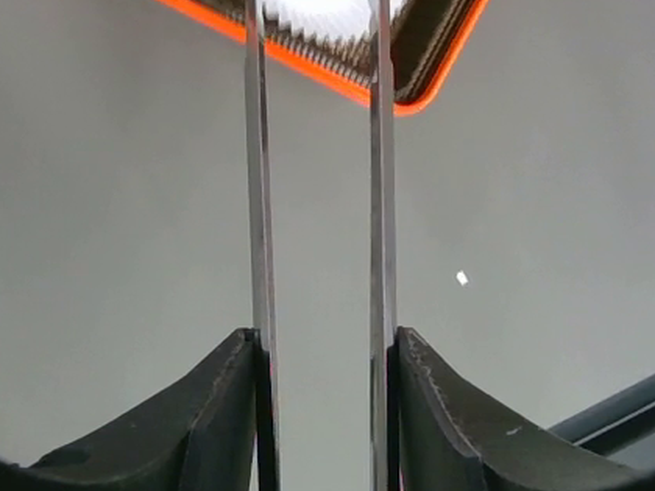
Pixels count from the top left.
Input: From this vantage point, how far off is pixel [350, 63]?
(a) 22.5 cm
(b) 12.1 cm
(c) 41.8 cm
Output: a
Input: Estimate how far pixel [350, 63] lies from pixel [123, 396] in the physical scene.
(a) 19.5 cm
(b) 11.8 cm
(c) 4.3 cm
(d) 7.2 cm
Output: a
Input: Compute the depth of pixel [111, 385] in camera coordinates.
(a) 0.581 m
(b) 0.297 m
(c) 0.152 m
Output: b
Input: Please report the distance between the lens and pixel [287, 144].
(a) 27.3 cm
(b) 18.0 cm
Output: a
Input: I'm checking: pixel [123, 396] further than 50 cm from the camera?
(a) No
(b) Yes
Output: a
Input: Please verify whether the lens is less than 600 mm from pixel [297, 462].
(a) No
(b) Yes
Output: b
